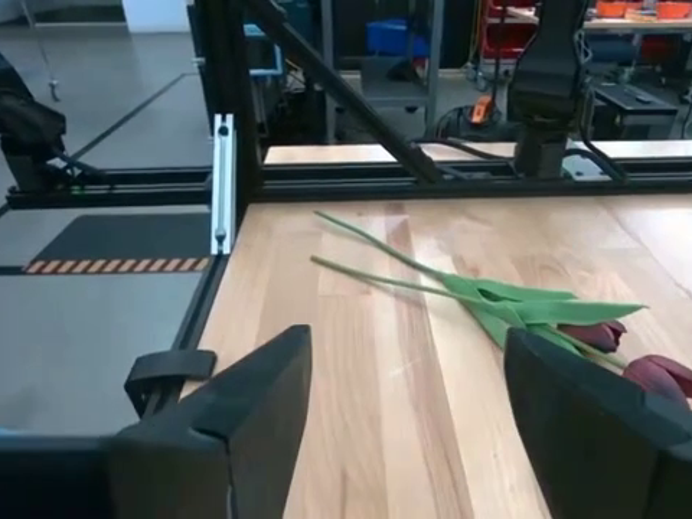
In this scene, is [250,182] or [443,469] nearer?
[443,469]

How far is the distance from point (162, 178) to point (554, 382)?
0.586 m

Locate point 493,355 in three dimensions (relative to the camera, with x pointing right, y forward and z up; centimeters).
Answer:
(11.2, 34.6, -7.2)

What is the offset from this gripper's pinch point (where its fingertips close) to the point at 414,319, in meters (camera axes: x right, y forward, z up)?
(0.041, 0.275, -0.030)

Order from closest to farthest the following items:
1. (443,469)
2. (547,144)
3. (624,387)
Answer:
(624,387) < (443,469) < (547,144)

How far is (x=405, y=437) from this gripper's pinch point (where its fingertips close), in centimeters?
20.6

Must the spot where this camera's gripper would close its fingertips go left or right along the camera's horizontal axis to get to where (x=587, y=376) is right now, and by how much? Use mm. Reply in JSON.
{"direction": "right", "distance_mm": 25}

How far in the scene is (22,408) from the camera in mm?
1351

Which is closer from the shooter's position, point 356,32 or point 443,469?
point 443,469

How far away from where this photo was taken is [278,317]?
391 mm

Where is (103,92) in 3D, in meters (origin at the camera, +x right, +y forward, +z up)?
(-1.983, 3.888, 1.363)

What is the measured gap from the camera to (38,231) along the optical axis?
218.6cm

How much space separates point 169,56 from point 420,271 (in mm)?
5324

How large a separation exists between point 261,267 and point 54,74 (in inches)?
195.48

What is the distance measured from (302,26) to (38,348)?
1.771 m

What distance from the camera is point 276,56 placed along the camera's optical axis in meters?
2.246

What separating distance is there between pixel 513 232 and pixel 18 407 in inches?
58.26

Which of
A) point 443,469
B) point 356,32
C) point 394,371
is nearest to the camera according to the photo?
point 443,469

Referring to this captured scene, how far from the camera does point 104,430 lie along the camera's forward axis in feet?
4.203

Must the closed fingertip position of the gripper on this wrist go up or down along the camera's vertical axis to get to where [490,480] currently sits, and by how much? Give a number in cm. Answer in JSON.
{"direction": "down", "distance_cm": 10.9}

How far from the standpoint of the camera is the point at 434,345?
0.357 metres

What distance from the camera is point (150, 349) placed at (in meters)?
1.520

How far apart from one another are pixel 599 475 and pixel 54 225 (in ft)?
8.482

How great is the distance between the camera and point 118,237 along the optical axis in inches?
83.65

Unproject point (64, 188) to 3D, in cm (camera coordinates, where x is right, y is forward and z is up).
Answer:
(-33.3, 56.4, 8.4)

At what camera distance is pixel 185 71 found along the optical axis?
14.614 ft

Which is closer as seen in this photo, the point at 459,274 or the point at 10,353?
the point at 459,274
